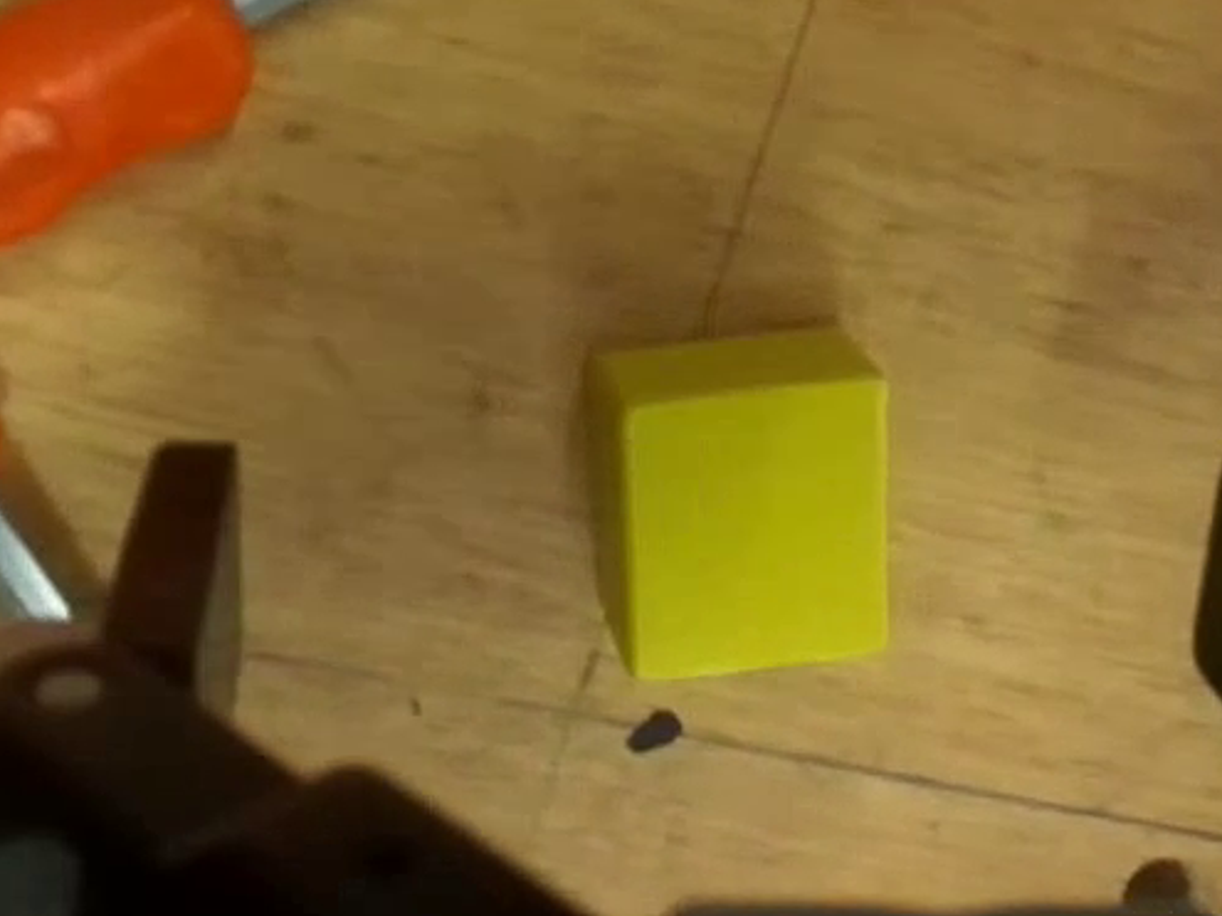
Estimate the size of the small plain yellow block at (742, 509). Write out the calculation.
Real size ≈ 3.4 cm
Endpoints: (734, 338), (751, 666)
Size in pixels = sqrt((751 - 734)^2 + (666 - 338)^2) = 328 px
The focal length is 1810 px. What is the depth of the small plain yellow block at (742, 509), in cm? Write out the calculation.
Distance = focal length * real size / size in pixels = 1810 * 3.4 / 328 = 18.8 cm
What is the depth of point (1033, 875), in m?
0.221
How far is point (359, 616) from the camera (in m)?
0.202
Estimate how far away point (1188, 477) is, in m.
0.205
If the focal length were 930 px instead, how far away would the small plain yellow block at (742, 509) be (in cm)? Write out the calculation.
Distance = focal length * real size / size in pixels = 930 * 3.4 / 328 = 9.6 cm
